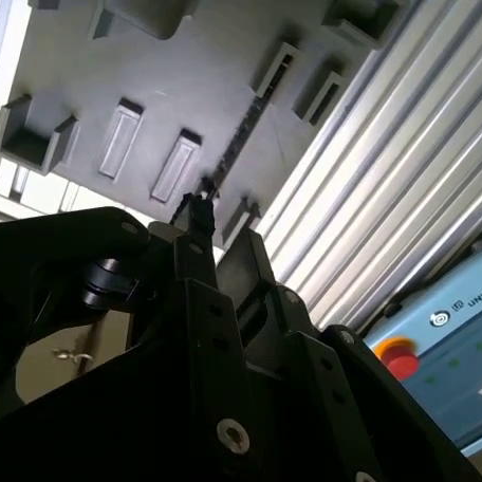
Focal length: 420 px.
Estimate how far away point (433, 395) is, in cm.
41.2
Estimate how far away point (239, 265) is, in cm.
14.2
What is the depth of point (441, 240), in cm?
35.8
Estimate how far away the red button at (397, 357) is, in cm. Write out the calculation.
True size ≈ 3.0 cm
Opposite edges: (390, 348), (412, 374)
Apparent size = √((412 − 390)² + (374 − 348)²) = 34 px
Distance from the camera = focal length × true size / apparent size = 420 × 3.0 / 34 = 37.1 cm
